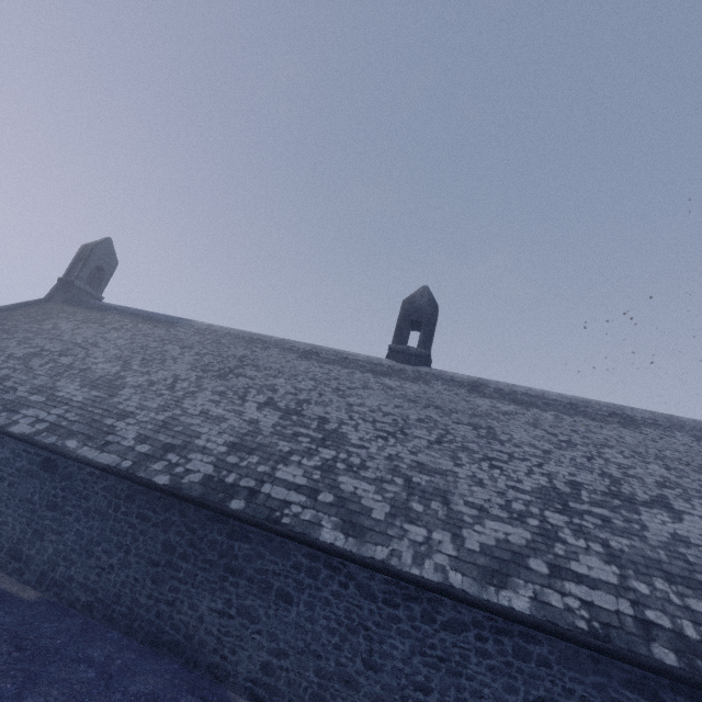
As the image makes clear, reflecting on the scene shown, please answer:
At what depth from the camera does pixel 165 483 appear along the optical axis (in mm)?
8102

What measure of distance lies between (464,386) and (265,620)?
395 inches

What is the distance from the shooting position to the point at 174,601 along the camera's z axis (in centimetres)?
728

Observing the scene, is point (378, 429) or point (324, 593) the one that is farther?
point (378, 429)

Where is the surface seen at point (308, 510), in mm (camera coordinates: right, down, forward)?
(-925, 3497, 7691)

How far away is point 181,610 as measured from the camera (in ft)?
23.6

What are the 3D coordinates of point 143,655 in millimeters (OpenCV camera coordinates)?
(-4041, 5918, 6824)

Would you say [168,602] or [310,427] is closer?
[168,602]

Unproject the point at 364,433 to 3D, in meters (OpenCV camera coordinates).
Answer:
(0.41, 2.47, 10.45)

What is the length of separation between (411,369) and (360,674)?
10.1 meters

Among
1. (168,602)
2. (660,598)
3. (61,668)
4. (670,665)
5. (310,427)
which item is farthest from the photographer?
(310,427)

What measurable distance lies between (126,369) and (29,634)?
26.7 ft

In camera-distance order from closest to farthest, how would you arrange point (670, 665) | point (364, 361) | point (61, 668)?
point (670, 665)
point (61, 668)
point (364, 361)

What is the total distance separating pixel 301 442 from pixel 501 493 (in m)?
5.31

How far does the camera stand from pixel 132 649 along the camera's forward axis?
22.6 feet

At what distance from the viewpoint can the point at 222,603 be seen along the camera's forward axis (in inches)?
280

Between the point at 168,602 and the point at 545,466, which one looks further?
the point at 545,466

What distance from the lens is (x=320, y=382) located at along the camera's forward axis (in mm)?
13242

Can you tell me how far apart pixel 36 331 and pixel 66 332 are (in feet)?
4.02

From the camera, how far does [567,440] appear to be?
10.9 meters

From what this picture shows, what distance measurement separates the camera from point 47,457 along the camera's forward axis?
9094mm

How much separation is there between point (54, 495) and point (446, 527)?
373 inches

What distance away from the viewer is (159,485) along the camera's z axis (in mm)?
8039
